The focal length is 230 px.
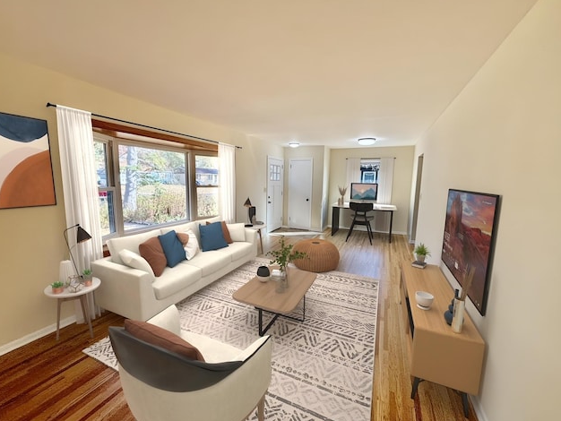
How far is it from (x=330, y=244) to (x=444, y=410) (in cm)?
253

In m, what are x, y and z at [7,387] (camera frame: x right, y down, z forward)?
(-1.95, 1.27, 1.67)

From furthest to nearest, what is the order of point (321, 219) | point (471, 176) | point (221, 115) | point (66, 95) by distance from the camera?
point (321, 219) > point (221, 115) > point (66, 95) > point (471, 176)

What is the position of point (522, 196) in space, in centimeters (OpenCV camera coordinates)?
(125, -7, 119)

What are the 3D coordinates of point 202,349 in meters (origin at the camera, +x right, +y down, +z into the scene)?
(-0.51, 0.90, 1.50)

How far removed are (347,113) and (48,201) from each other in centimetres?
345

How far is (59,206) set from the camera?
2.26m

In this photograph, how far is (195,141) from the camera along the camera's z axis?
3.75 metres

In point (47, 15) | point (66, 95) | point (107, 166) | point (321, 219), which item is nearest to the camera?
point (47, 15)

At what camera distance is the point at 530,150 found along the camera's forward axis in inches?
45.4

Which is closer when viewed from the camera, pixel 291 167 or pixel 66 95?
pixel 66 95

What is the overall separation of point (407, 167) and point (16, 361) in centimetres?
721

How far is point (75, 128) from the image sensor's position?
226cm

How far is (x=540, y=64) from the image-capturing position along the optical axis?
3.68 ft

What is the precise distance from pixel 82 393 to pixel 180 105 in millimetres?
3004

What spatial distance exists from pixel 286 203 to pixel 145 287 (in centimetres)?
502

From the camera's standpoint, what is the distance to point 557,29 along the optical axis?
1024 mm

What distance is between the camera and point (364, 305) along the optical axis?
2803mm

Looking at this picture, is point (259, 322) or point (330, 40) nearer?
point (330, 40)

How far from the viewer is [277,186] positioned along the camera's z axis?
21.3 ft

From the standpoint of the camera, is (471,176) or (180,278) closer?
(471,176)

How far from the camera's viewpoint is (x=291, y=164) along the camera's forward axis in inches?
265

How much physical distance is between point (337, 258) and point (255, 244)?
139cm
